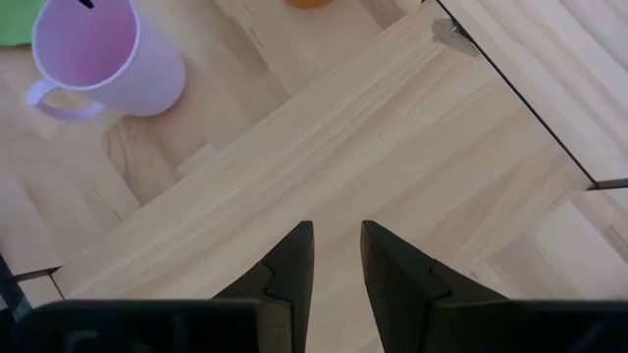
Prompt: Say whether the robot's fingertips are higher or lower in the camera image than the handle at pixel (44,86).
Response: lower

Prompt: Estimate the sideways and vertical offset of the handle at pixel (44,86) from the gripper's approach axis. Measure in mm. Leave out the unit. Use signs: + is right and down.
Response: (-229, -36)

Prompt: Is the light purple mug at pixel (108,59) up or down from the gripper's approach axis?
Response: up

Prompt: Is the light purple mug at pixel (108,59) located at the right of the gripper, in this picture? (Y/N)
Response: N

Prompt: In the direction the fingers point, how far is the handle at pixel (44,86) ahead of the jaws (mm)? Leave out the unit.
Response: 169

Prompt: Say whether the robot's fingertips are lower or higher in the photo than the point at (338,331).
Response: higher

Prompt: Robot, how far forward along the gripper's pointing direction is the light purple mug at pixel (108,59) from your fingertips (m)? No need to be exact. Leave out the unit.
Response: 0.21

